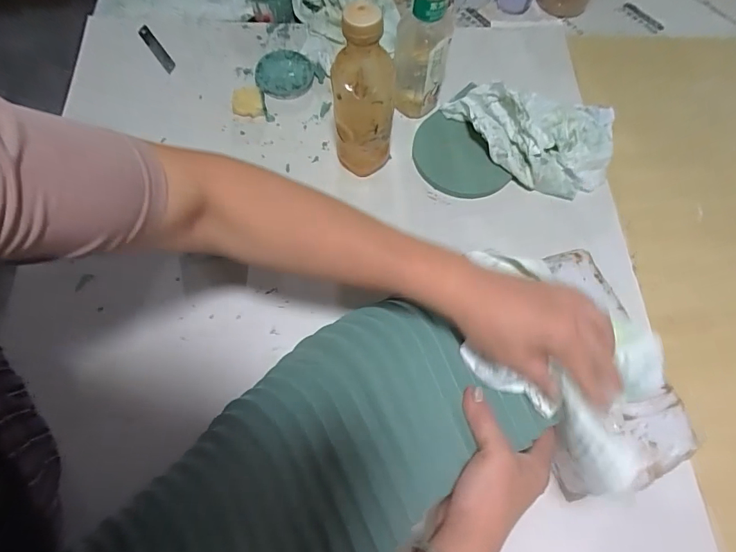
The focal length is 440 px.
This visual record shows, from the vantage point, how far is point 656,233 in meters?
0.606

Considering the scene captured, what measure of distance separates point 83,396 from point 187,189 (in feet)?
0.965

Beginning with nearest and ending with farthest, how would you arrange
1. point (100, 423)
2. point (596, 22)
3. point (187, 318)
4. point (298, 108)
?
point (100, 423), point (187, 318), point (298, 108), point (596, 22)

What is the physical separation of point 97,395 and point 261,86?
0.469 meters

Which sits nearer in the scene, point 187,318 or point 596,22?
point 187,318

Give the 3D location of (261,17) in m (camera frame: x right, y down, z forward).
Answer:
(-0.168, -0.406, 0.686)

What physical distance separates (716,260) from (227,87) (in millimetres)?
713

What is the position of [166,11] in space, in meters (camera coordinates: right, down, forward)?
(-0.328, -0.429, 0.710)

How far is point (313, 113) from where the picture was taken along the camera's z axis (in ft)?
2.057

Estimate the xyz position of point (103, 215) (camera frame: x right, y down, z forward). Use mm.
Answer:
(-159, -37, 263)

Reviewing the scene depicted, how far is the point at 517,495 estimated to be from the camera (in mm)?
316

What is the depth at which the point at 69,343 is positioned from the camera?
477 millimetres

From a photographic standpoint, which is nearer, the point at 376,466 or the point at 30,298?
the point at 376,466

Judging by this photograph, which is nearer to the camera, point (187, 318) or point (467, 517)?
point (467, 517)

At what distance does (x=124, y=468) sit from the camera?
432mm

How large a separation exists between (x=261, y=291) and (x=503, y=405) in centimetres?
30.1

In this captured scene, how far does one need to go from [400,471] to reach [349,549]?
2.56 inches

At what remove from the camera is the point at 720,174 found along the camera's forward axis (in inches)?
24.16

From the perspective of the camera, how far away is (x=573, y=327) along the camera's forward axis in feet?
1.037

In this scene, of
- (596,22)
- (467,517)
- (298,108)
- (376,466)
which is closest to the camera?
(467,517)

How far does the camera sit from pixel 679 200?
0.617m

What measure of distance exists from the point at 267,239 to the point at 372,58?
0.839 feet

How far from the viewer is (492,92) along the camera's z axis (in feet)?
1.949
